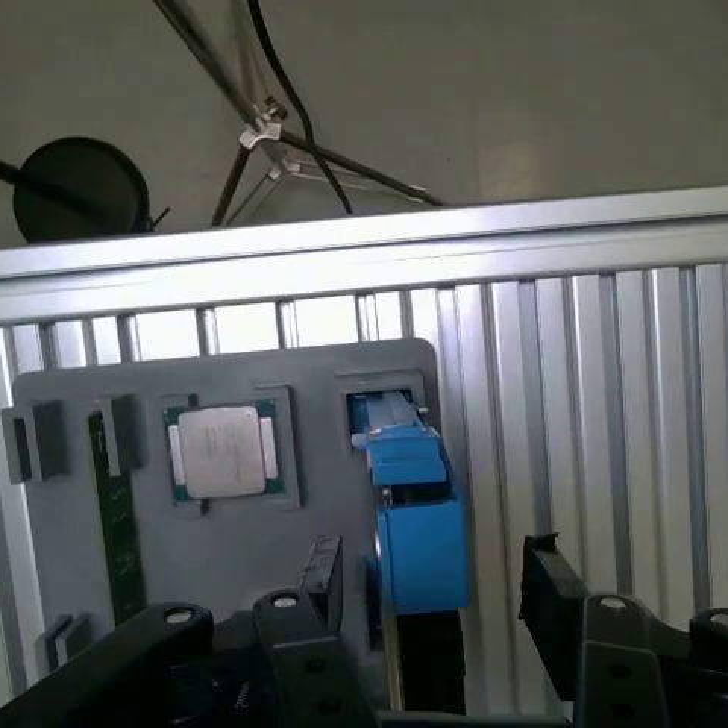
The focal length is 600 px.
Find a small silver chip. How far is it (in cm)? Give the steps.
Position in the image: (222, 451)
Edge pixels: (213, 409), (222, 498)
Size in the image = √((222 − 213)² + (498 − 409)²) = 89 px
Physical size ≈ 4.2 cm
Distance = focal length × physical size ÷ size in the image = 600 × 4.2 ÷ 89 = 28.3 cm
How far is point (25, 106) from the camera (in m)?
1.067
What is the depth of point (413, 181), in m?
1.076
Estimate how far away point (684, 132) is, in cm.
107.9
